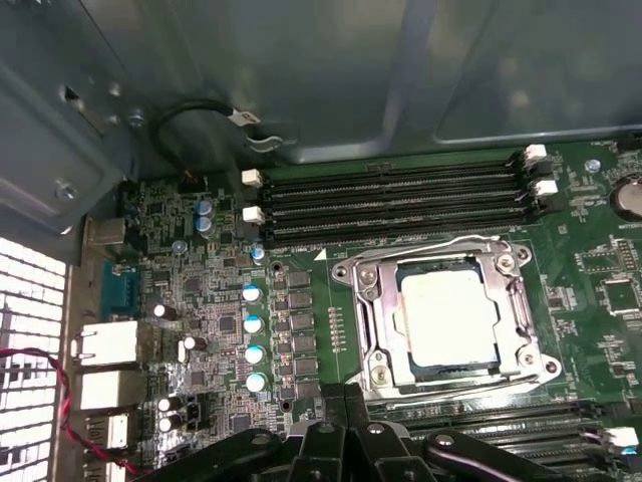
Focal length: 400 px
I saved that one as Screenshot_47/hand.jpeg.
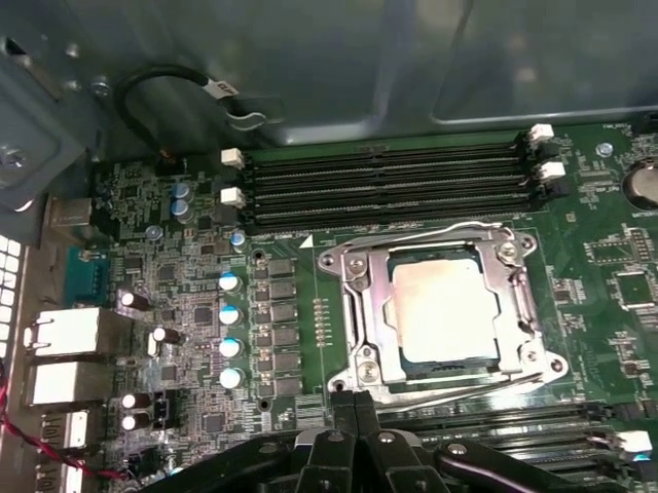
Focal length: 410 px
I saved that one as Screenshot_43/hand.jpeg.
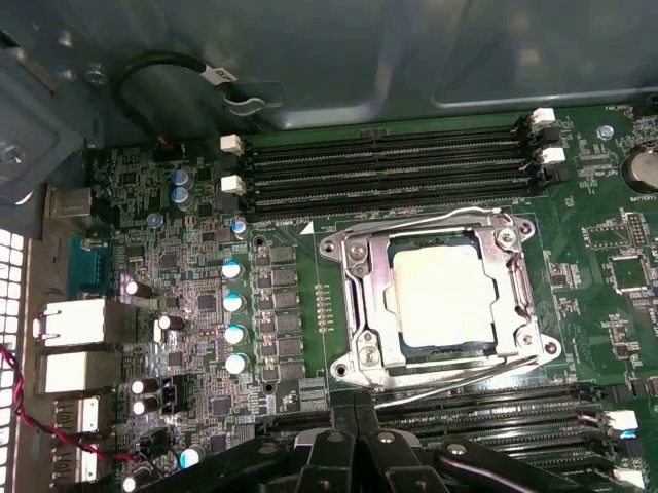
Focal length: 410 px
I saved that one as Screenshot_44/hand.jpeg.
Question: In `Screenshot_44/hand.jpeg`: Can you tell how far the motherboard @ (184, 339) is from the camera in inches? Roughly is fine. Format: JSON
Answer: {"result_in": 7}

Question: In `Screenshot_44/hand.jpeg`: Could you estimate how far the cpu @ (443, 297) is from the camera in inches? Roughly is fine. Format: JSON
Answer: {"result_in": 7}

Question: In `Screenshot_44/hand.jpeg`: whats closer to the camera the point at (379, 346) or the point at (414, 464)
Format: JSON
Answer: {"result": "point at (414, 464)"}

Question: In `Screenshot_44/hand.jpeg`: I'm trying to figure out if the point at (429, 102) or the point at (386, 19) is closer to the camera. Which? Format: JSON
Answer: {"result": "point at (386, 19)"}

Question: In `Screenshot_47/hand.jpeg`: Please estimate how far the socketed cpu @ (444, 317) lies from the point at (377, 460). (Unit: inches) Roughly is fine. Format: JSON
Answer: {"result_in": 4}

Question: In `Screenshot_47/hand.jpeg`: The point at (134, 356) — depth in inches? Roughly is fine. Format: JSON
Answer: {"result_in": 6}

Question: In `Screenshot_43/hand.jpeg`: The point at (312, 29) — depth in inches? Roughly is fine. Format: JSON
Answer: {"result_in": 6}

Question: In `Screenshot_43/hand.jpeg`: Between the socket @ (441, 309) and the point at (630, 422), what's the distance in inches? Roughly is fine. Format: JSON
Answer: {"result_in": 3}

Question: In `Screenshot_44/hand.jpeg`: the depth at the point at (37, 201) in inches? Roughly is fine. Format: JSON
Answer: {"result_in": 6}

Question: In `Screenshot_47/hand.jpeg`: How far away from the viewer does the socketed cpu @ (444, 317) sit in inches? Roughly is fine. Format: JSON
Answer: {"result_in": 7}

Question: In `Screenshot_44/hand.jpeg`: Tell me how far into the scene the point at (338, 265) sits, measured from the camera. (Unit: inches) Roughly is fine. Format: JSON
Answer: {"result_in": 7}

